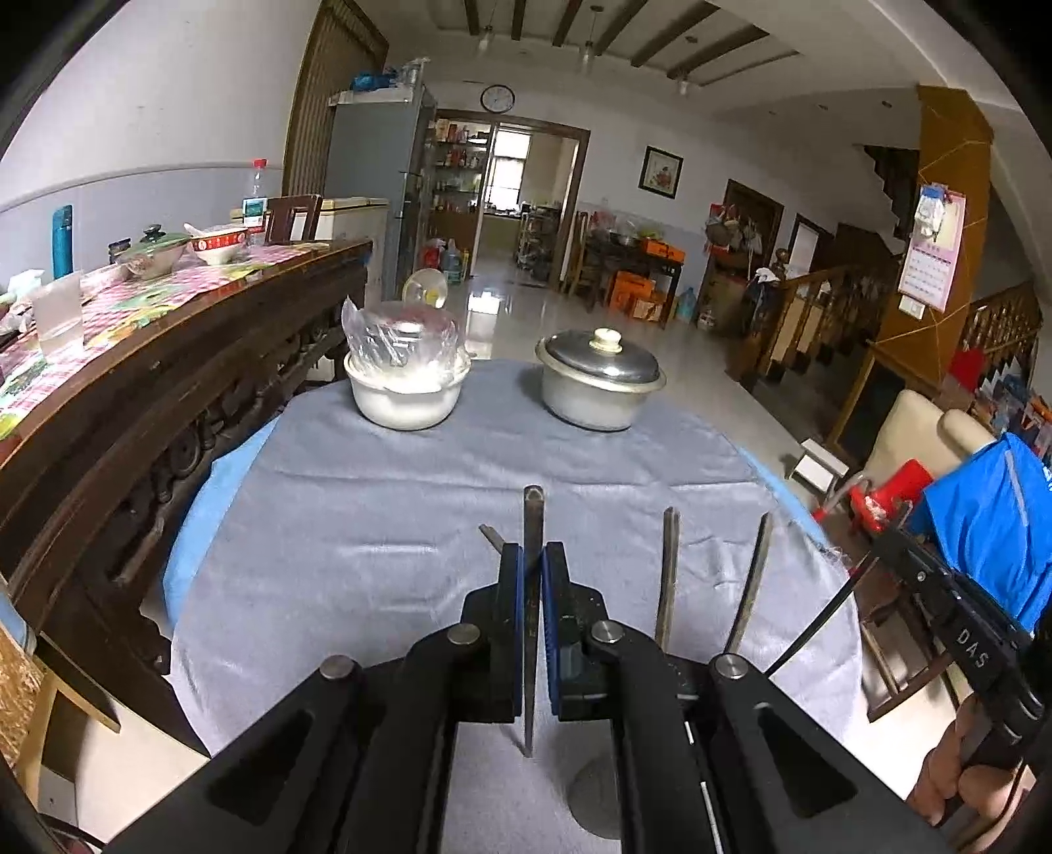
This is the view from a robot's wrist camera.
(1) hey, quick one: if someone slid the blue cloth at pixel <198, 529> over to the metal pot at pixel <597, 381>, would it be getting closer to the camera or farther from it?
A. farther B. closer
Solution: A.
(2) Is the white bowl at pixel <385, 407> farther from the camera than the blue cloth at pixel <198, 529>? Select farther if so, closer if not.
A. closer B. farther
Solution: B.
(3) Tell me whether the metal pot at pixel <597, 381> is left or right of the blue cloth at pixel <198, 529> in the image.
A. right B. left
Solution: A.
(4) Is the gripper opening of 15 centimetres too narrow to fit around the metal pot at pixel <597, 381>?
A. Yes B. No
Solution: A.
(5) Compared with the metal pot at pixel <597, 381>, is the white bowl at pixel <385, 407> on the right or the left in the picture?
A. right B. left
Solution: B.
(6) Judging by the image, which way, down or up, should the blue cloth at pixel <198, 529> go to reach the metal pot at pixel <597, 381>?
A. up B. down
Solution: A.
